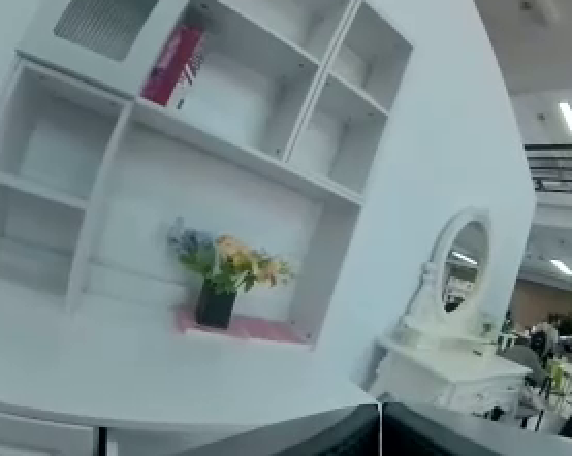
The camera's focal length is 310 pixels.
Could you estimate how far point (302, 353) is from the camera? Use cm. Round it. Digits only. 94
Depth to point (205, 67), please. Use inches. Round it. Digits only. 38
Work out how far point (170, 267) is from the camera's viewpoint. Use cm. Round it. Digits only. 99
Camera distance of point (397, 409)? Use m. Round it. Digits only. 0.09
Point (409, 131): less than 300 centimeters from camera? Yes
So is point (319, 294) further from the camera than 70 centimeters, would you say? Yes
